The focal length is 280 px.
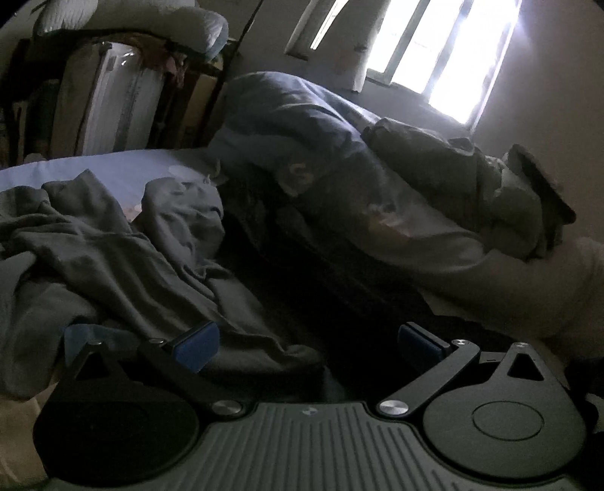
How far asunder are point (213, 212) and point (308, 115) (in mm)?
424

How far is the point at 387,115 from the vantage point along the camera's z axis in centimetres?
105.9

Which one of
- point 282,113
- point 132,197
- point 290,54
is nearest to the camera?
point 132,197

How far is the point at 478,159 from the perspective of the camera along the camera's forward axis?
607 millimetres

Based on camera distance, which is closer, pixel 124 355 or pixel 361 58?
pixel 124 355

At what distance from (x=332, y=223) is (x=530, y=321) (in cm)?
58.5

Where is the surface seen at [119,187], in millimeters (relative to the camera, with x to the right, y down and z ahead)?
(-334, -123, 399)

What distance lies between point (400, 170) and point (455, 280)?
28.3 centimetres

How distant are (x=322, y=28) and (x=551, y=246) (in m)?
1.321

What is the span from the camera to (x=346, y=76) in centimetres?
95.4

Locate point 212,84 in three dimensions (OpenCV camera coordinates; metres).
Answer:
(-0.419, -0.741, 0.982)

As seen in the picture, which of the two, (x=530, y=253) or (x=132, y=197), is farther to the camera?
(x=530, y=253)

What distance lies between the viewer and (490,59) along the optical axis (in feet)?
2.904

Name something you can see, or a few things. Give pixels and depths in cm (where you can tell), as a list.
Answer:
- cluttered shelf [113, 94]: 61.1 cm
- bright barred window [442, 53]

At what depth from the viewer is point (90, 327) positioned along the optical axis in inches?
5.58

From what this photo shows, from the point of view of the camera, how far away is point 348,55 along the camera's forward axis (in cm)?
92.1

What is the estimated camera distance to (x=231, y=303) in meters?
0.235

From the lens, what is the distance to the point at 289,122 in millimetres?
626
